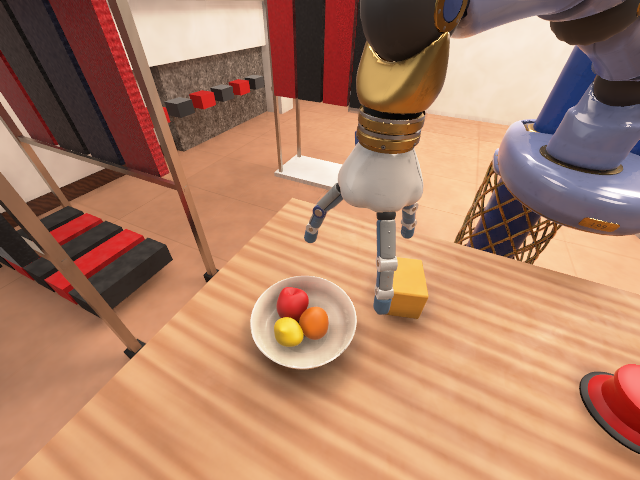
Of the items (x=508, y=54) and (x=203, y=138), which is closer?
(x=203, y=138)

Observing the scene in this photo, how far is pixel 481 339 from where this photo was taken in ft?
1.559

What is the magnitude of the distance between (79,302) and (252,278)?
4.133ft

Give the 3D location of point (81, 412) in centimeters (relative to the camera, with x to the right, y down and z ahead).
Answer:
(-32.8, 23.7, 37.9)

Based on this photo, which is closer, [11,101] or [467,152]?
[11,101]

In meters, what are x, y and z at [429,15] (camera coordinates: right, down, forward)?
(0.070, -0.144, 0.176)

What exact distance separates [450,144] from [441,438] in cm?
348.3

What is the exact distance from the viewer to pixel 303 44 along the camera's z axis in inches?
69.96

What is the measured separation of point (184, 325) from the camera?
482 millimetres

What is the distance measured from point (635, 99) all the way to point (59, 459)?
1.078 meters

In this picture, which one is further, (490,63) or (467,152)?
(490,63)

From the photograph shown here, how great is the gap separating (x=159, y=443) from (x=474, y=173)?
3059mm

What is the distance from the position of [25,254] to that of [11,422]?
0.758 meters

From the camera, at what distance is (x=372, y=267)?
0.597 m

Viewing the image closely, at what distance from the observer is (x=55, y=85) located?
118.8 cm

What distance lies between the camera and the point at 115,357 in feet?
4.129

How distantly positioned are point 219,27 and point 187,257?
97.97 inches

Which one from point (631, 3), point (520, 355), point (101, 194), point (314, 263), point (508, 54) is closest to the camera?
point (631, 3)

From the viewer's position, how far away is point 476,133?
3.542 meters

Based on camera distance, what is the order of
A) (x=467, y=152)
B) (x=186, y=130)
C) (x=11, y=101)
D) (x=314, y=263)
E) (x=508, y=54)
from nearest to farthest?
(x=314, y=263)
(x=11, y=101)
(x=186, y=130)
(x=467, y=152)
(x=508, y=54)

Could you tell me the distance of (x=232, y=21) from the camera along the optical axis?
114.31 inches

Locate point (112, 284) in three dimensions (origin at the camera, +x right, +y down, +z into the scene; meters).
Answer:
(-0.997, 0.214, 1.322)

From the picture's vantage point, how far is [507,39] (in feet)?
10.855
